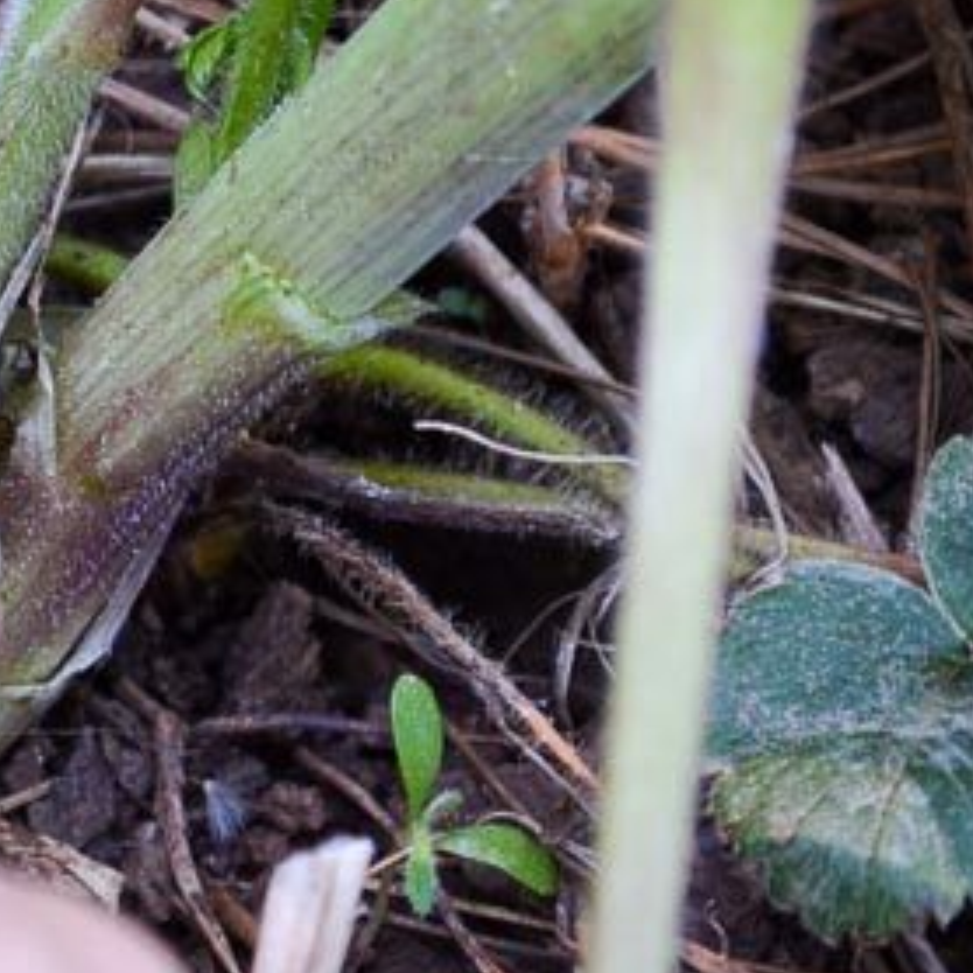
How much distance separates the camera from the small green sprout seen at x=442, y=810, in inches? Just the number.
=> 11.0
